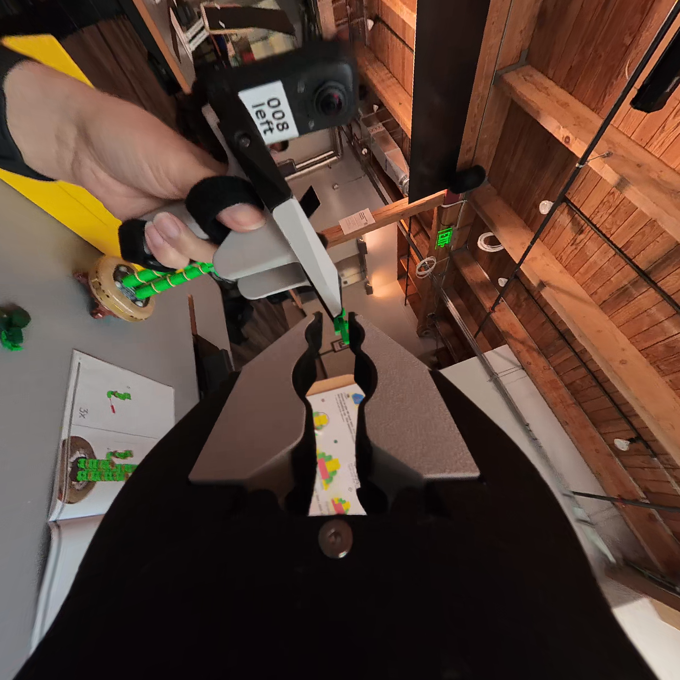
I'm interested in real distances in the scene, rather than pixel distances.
Can you measure the point at [625, 323] to the point at [9, 39]? Around 12.6 feet, point to point.
What depth does the camera see the point at [400, 85] at? That's 16.1 feet.
Tell me how far into the scene the point at [9, 39] sits, measured from the camera. 1.3 feet or so.
Please tell me the depth of the point at [545, 285] as seen from the camera. The depth is 9.9 feet.
Of the two, the point at [331, 304] and the point at [659, 561], which is closest to the camera? The point at [331, 304], I think.
Looking from the camera, how much further away is the point at [625, 323] than the point at [165, 6]? 4.0 feet.
Measure the straight-line distance from the point at [165, 6] to the point at [545, 285]. Close to 11.8 feet.
